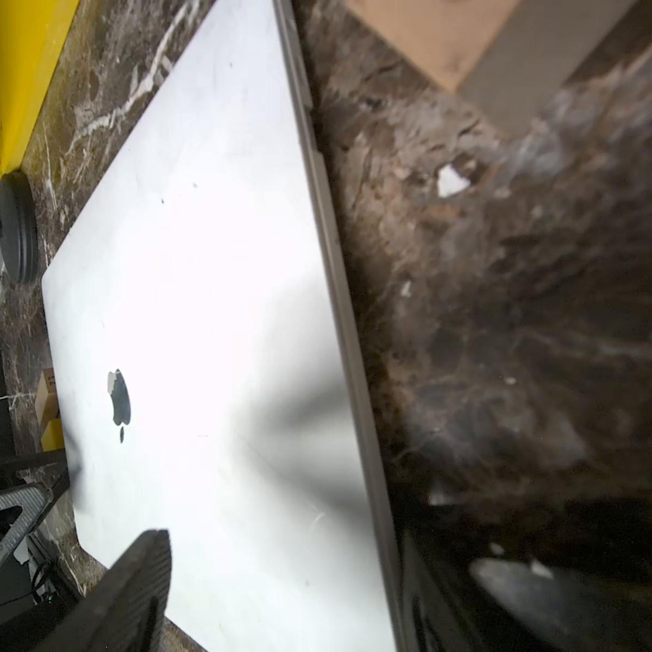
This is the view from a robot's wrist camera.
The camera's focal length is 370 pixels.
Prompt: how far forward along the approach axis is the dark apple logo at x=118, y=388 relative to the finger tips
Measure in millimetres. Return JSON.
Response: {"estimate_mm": 112}

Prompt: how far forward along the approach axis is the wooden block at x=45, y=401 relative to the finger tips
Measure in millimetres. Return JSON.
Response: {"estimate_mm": 220}

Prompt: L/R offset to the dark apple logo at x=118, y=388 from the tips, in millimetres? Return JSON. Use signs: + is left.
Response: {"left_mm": 93}

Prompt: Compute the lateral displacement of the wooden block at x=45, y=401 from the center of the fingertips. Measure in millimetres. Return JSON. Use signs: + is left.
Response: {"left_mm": 223}

